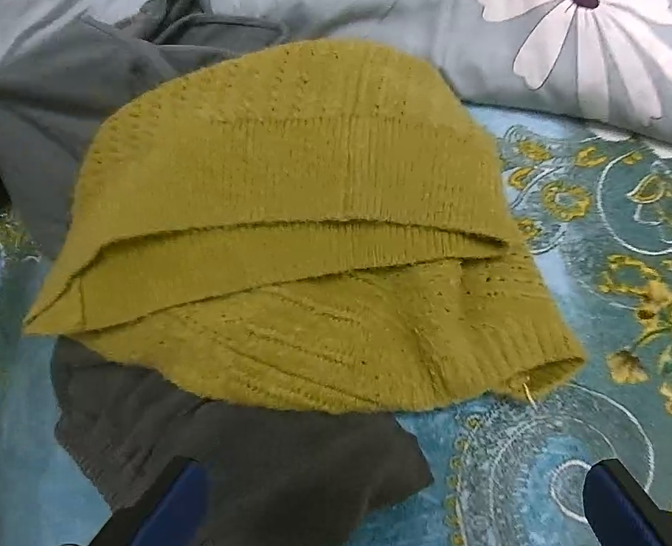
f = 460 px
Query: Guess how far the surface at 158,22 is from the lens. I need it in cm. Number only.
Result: 40.9
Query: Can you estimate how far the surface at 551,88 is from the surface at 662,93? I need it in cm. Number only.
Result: 9.4
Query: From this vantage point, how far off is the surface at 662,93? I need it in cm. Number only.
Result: 26.7
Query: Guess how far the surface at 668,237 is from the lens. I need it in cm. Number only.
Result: 28.5
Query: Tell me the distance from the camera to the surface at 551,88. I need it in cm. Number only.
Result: 31.2
